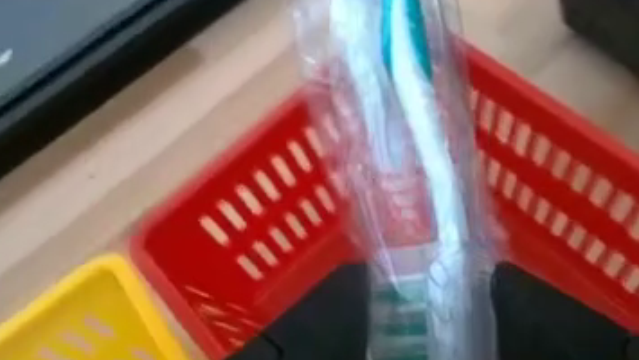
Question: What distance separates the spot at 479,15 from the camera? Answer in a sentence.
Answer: It's about 24.8 centimetres away.

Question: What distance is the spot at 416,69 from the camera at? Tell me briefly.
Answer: Somewhere near 10.8 centimetres.

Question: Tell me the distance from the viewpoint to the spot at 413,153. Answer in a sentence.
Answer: The spot at 413,153 sits about 10.7 centimetres away.

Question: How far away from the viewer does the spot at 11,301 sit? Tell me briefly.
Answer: Approximately 23.1 centimetres.

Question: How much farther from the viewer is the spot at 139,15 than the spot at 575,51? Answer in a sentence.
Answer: It's 3.8 centimetres farther away.

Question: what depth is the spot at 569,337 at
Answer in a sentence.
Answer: Its depth is about 7.0 centimetres.

